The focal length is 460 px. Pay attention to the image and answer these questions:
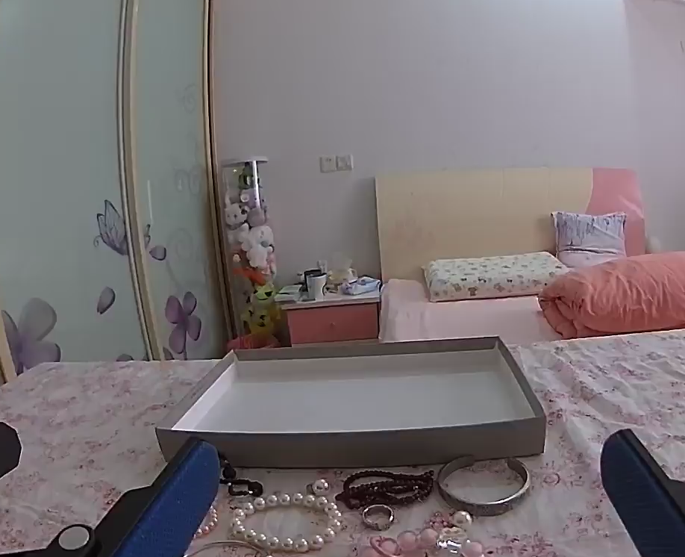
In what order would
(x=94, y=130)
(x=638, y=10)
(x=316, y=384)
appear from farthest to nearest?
(x=638, y=10)
(x=94, y=130)
(x=316, y=384)

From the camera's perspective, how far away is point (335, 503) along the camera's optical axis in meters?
0.301

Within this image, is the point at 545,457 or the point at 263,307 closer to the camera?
the point at 545,457

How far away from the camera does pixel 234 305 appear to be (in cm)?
251.8

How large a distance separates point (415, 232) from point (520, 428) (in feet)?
6.811

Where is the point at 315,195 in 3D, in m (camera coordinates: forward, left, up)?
(2.452, 0.151, 0.445)

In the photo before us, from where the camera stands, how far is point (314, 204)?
246.1cm

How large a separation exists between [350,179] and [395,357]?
1987 millimetres

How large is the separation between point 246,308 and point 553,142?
1.872m

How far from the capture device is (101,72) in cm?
141.9

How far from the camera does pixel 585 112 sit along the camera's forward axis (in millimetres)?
2201

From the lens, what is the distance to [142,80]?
5.544 feet

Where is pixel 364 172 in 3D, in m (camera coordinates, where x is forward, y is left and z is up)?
(2.404, -0.108, 0.564)

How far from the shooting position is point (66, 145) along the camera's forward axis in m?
1.265

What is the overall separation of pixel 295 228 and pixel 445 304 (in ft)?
3.229

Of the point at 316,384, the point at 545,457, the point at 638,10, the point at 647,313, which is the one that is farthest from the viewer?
the point at 638,10

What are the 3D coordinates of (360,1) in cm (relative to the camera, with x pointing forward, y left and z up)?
(223.6, -4.4, 154.4)

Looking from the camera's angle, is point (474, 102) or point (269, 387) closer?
point (269, 387)

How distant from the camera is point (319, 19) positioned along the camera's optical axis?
2.278 metres

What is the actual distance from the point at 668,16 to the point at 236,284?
3104 mm

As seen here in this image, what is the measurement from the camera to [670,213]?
222.8 centimetres

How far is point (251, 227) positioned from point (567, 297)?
1.550 meters
